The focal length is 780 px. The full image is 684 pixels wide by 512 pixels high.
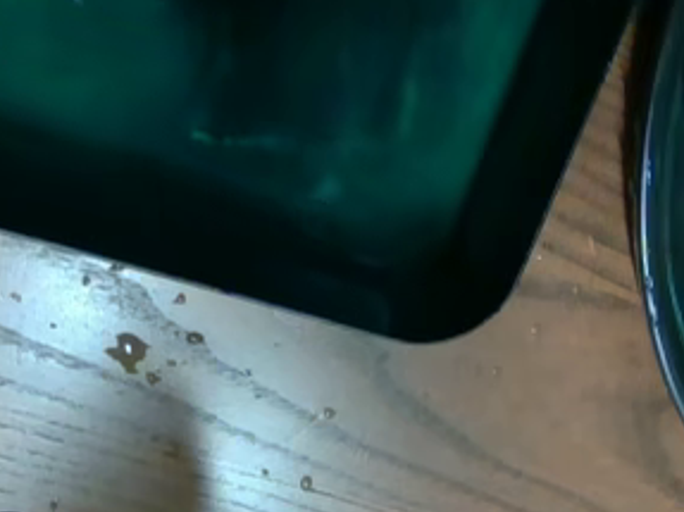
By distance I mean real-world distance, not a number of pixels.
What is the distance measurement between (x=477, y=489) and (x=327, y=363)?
0.248 feet

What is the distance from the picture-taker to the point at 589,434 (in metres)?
0.272

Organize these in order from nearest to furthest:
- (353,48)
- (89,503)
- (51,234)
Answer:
(51,234), (353,48), (89,503)

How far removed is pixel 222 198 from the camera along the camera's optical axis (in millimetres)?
225

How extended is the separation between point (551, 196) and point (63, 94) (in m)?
0.135

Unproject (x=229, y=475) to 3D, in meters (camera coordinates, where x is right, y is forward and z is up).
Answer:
(-0.038, 0.257, -0.074)

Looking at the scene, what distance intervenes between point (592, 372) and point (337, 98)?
0.128 meters

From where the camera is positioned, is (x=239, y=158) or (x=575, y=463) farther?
(x=575, y=463)

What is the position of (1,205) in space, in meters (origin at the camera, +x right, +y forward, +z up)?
(-0.084, 0.191, 0.012)

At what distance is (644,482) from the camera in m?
0.282

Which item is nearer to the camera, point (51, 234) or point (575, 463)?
point (51, 234)

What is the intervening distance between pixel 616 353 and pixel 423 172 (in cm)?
9.5

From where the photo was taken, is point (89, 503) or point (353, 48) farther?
point (89, 503)

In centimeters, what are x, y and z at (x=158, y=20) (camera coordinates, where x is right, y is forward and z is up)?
(-4.9, 20.9, 6.3)

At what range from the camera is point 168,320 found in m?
0.236

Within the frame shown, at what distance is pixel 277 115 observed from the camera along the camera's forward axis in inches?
8.69

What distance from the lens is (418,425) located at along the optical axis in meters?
0.261

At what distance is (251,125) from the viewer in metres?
0.221

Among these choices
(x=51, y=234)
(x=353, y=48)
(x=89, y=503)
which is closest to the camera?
(x=51, y=234)

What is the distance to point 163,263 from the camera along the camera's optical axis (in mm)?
194

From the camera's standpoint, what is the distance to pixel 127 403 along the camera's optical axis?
9.57 inches

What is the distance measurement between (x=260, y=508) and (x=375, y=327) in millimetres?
94

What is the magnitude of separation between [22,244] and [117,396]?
2.20 inches
